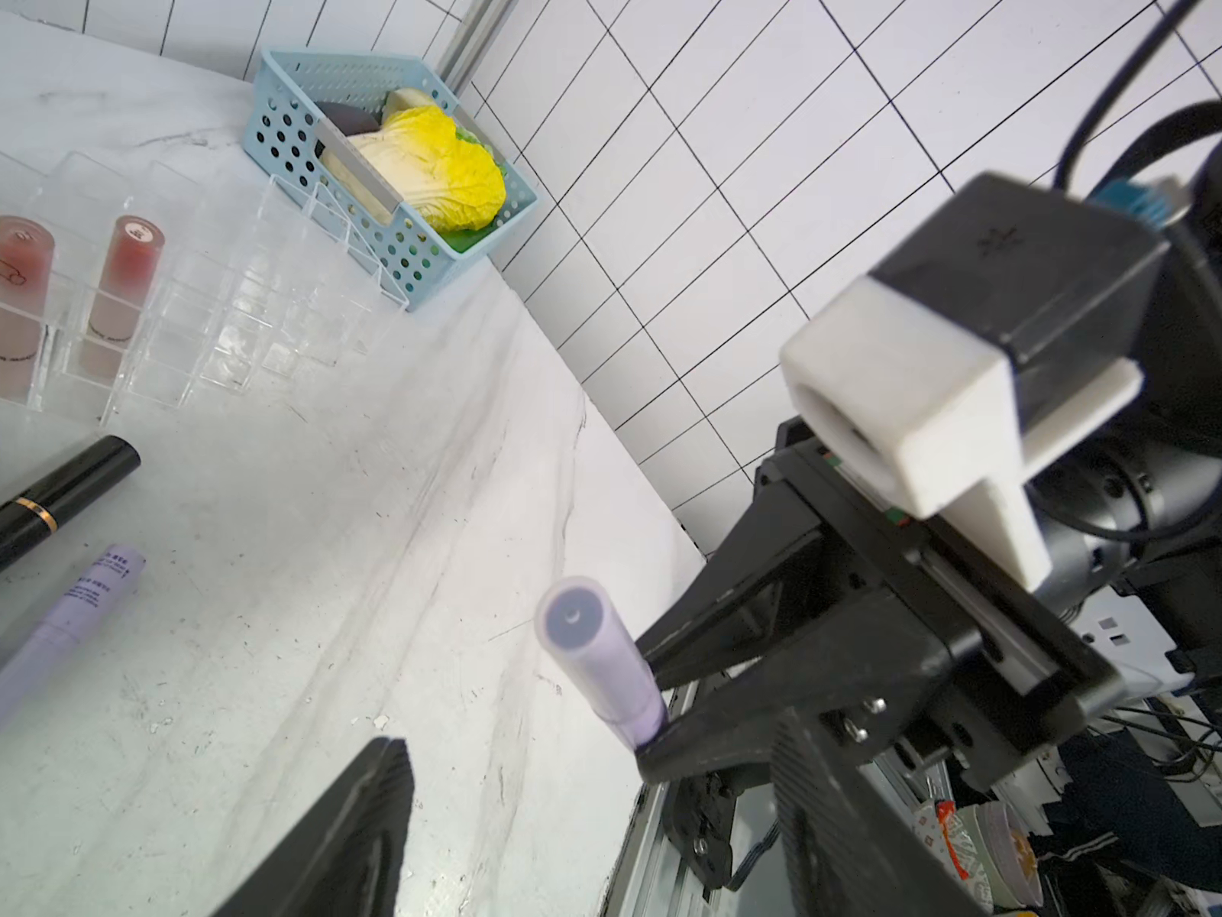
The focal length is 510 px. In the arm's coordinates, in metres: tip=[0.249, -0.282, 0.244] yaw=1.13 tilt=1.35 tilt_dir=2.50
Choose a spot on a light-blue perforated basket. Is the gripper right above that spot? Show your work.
Light-blue perforated basket: pixel (417, 250)
Spot straight below the gripper: (188, 908)
Offset right in the image ≈ -0.036 m (measured in the arm's xy plane; from this camera angle, the point appears right of the landing spot)
Offset up in the image ≈ 0.421 m
Image right, in the arm's axes = (cos(yaw), sin(yaw)) = (cos(1.13), sin(1.13)) = (0.427, 0.904)
Image up, in the arm's axes = (-sin(yaw), cos(yaw)) = (-0.904, 0.427)
Move = offset right × image right + offset up × image up = -0.036 × (0.427, 0.904) + 0.421 × (-0.904, 0.427) = (-0.396, 0.147) m
Goal = tip + move = (0.249, -0.282) + (-0.396, 0.147) = (-0.147, -0.135) m
Length of the move = √((-0.396)² + 0.147²) = 0.422 m
Lined up (within 0.02 m)? 0.422 ≥ 0.02, so no
